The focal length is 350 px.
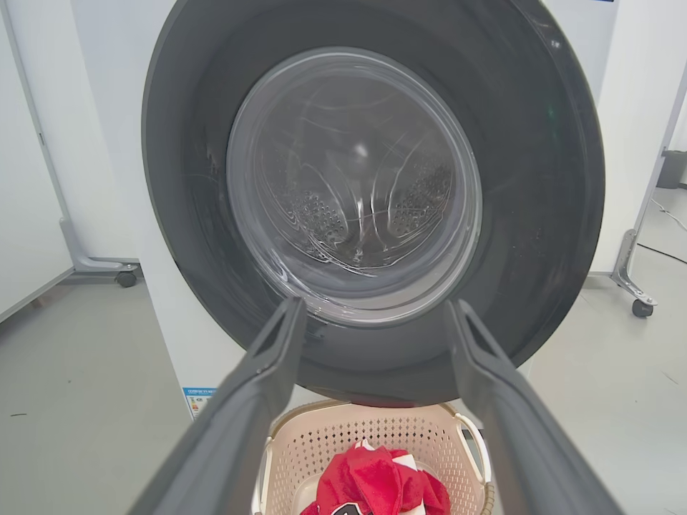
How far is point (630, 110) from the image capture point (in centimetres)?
88.6

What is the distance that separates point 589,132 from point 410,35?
0.16m

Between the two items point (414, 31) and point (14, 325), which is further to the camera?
point (14, 325)

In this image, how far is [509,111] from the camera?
0.26m

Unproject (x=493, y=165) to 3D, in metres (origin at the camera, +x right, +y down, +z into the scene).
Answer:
(0.125, -0.077, 0.287)

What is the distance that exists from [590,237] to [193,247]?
0.42 m

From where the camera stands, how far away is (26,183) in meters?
0.94

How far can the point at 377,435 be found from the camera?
51.1 cm

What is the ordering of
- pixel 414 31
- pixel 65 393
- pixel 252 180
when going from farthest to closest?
pixel 65 393
pixel 252 180
pixel 414 31

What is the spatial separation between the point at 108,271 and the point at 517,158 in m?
1.15

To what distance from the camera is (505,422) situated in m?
0.06

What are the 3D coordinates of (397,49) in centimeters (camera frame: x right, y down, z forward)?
(4.5, -17.3, 29.5)

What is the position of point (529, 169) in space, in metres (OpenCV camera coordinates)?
(0.145, -0.070, 0.265)

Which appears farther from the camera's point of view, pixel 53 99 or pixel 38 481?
pixel 53 99

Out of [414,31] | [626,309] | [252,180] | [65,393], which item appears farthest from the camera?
[626,309]

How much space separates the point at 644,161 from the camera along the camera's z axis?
36.54 inches

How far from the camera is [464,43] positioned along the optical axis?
0.855 ft

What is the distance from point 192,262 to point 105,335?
531mm

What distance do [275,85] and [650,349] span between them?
100.6cm

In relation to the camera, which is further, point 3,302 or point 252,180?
point 3,302

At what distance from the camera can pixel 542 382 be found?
0.71m

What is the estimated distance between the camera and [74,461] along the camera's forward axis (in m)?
0.53

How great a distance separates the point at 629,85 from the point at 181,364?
122.4 cm
